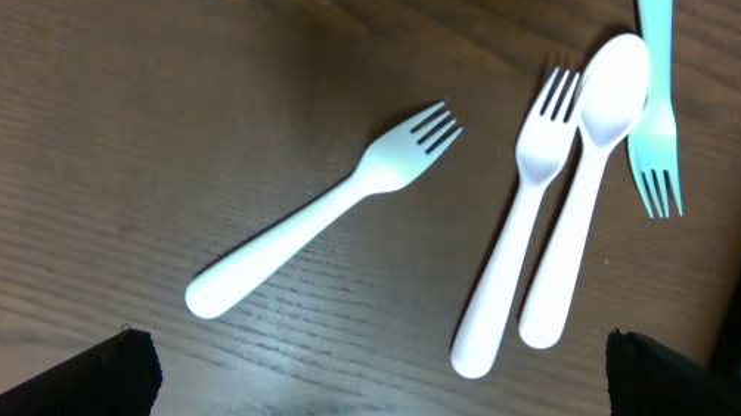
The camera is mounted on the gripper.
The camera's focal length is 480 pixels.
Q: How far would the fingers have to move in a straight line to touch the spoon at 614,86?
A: 19.8 cm
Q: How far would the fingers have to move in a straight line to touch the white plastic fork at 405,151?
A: 14.3 cm
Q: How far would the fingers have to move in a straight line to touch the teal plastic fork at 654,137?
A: 20.9 cm
